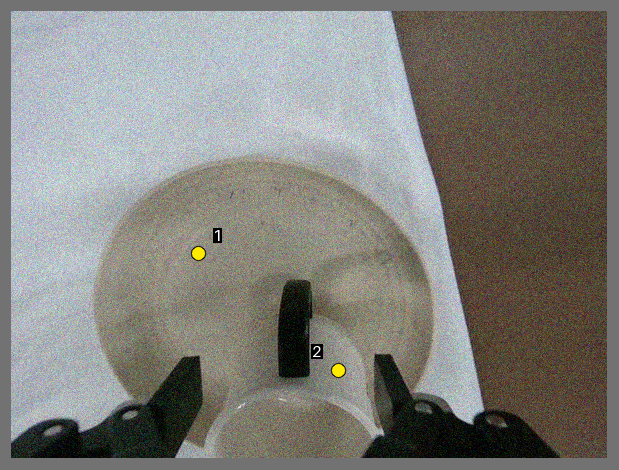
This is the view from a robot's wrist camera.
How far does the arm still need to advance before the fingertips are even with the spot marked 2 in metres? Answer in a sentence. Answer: Looking down the gripper's axis, the fingertips are behind the spot marked 2 by 0.034 m.
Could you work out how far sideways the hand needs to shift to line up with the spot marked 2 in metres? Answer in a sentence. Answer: Laterally, the spot marked 2 lies away from the gripper tips by 0.026 m to the right.
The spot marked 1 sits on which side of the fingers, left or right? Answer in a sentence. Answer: The lateral correction needed for the spot marked 1 is to the left.
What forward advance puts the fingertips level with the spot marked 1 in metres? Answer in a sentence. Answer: The forward offset of the spot marked 1 from the gripper's fingertips along the gripper's axis is 0.086 m.
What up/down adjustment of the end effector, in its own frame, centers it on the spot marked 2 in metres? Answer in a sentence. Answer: To line the gripper up with the spot marked 2 in its own frame, it must move 0.019 m down.
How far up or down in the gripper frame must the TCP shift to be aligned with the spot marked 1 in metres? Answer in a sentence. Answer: The TCP, moving up or down in the tool frame to center on the spot marked 1, needs to go 0.038 m up.
